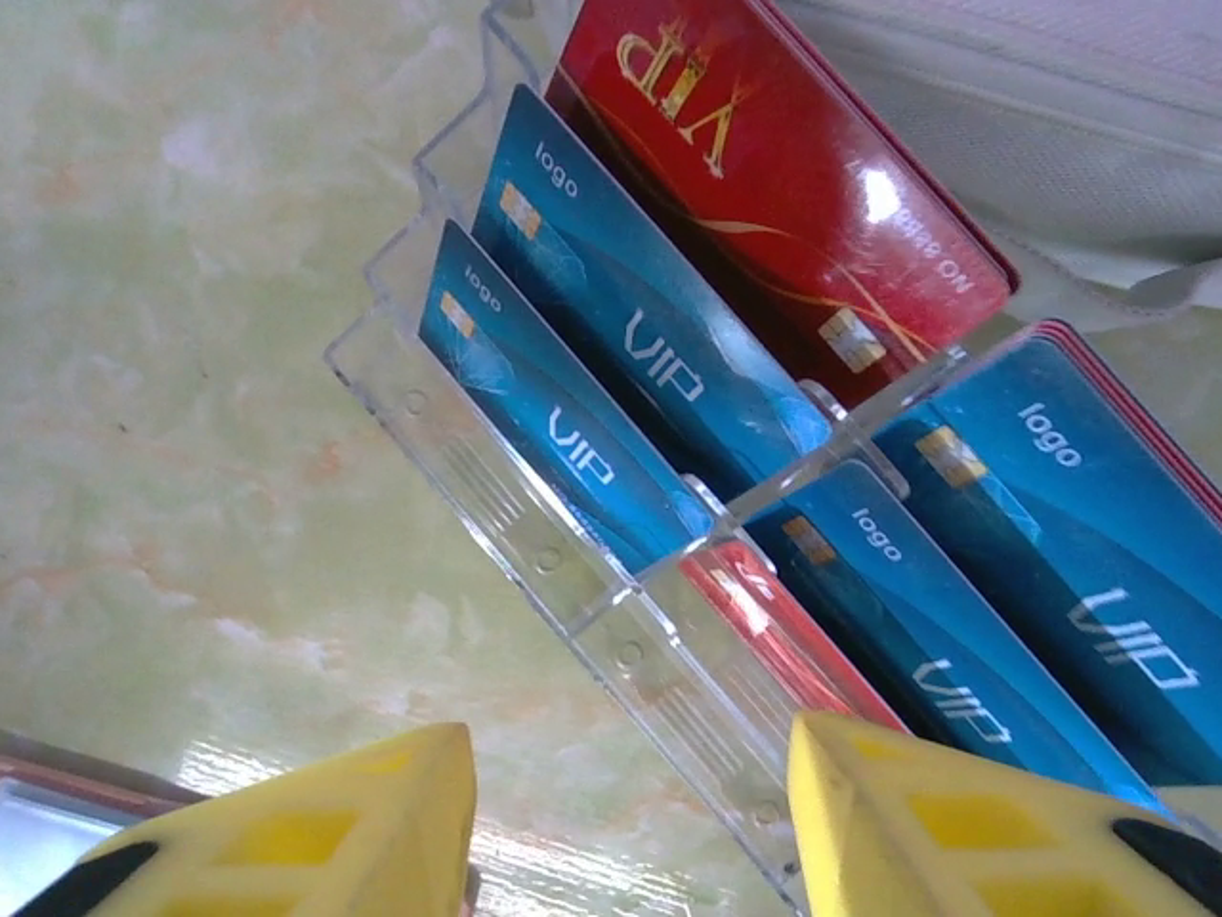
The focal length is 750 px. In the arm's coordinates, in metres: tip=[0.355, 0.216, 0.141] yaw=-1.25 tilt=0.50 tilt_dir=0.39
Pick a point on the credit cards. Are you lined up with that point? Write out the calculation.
Credit cards: pixel (650, 363)
Going straight down, the gripper lands at: (644, 609)
Offset right in the image ≈ 0.004 m
Offset up in the image ≈ 0.060 m
Image right, in the arm's axes = (cos(yaw), sin(yaw)) = (cos(-1.25), sin(-1.25)) = (0.315, -0.949)
Image up, in the arm's axes = (-sin(yaw), cos(yaw)) = (0.949, 0.315)
Move = offset right × image right + offset up × image up = 0.004 × (0.315, -0.949) + 0.060 × (0.949, 0.315) = (0.058, 0.015) m
Goal = tip + move = (0.355, 0.216) + (0.058, 0.015) = (0.413, 0.231) m
Length of the move = √(0.058² + 0.015²) = 0.060 m
Lined up (within 0.02 m)? 0.060 ≥ 0.02, so no
